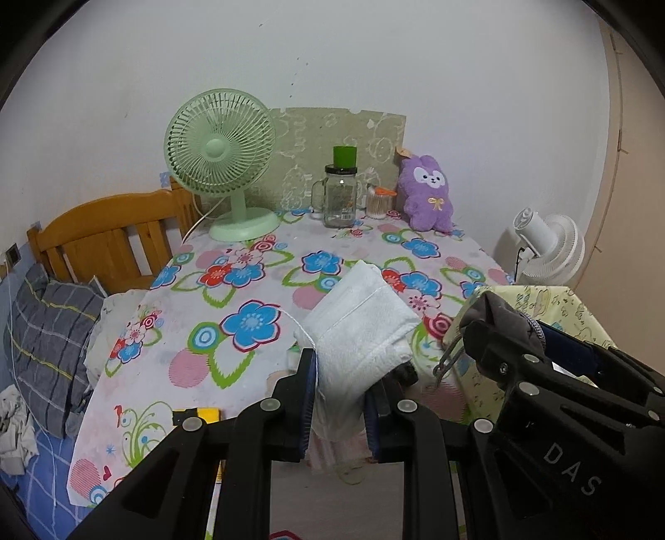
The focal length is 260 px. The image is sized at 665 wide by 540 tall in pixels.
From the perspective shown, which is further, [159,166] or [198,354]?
[159,166]

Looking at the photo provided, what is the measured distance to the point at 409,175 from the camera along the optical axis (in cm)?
57.8

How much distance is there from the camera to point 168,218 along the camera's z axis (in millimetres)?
613

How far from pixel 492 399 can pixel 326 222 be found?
48.7 centimetres

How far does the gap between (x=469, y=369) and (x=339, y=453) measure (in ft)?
0.501

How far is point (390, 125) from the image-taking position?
55.9 cm

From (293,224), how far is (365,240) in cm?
17.9

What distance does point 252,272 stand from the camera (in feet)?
1.378

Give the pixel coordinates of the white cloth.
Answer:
[357,327]

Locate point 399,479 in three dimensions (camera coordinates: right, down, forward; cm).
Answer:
(5.6, 16.5, 17.4)

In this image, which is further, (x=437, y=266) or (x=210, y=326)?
(x=437, y=266)

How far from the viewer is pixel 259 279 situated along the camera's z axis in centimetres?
40.6

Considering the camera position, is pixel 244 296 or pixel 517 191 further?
pixel 517 191

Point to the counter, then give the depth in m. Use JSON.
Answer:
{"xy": [249, 290], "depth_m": 0.380}

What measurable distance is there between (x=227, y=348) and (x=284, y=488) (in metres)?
0.179

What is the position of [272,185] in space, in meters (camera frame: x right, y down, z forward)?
(-0.167, -0.280, 0.627)

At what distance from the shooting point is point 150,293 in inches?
14.18

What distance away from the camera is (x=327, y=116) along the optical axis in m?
0.535

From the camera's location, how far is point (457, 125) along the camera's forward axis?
55.8 centimetres
